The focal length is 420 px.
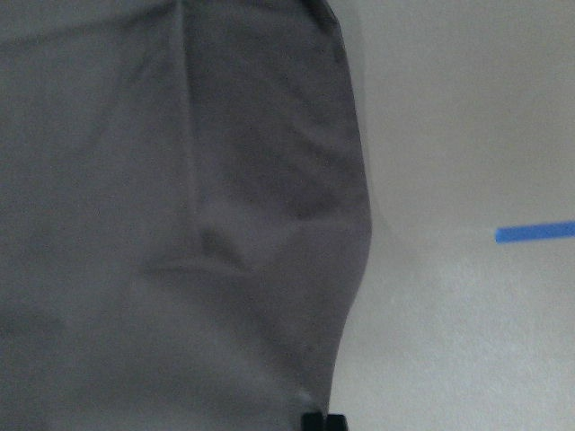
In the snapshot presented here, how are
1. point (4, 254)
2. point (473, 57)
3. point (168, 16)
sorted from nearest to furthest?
point (473, 57) → point (168, 16) → point (4, 254)

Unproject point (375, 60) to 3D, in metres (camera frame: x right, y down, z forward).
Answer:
(0.056, -0.098, 0.265)

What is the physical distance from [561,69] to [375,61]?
0.363 ft

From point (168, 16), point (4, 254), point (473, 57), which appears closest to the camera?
point (473, 57)

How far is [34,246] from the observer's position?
29.8 cm

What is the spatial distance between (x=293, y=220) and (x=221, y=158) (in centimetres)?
6.3

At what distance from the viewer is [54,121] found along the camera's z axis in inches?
11.62

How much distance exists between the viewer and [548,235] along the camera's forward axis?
264 millimetres

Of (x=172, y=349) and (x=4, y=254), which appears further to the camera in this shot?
(x=4, y=254)

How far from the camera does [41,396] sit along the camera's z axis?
0.285 meters

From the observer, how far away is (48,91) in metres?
0.293

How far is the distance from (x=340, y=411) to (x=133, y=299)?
0.169m

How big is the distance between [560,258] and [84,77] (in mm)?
341

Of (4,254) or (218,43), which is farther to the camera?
(4,254)

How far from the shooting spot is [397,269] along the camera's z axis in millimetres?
283

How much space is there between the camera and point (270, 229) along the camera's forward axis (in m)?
0.273

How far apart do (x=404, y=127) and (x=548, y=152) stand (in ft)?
0.291

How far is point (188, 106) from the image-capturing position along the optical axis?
0.280m

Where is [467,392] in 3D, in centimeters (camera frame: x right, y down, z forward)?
(12.4, 12.4, 28.8)

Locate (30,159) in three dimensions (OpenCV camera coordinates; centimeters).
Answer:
(-18.5, -3.9, 29.7)

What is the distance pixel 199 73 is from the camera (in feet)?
0.917

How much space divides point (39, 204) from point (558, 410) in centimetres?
38.8
